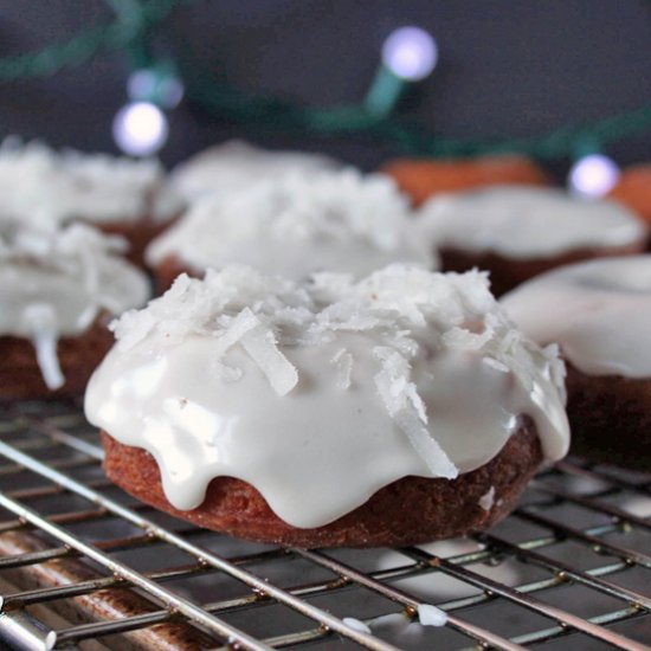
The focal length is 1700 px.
**Question:** What distance separates the white glowing bulb at x=140, y=129 from the donut at x=327, y=406?
Options: 10 cm | 21 cm | 98 cm | 46 cm
**Answer:** 46 cm

**Question:** the white glowing bulb at x=140, y=129 how wide
Options: 2 cm | 1 cm
**Answer:** 2 cm

**Question:** What's the overall length of the string light at x=400, y=68?
Options: 4 cm | 11 cm | 17 cm | 7 cm
**Answer:** 4 cm

**Question:** What's the distance from my viewpoint to the string light at x=400, y=68?
Options: 72 cm | 36 cm | 142 cm | 18 cm
**Answer:** 72 cm

**Question:** How far into the scene is the donut at x=327, y=406, counting from the camera?
Options: 26 cm | 37 cm
**Answer:** 26 cm

**Question:** I'm about to grab the string light at x=400, y=68. How wide is it?
Options: 4 cm | 2 cm | 15 cm | 7 cm
**Answer:** 2 cm

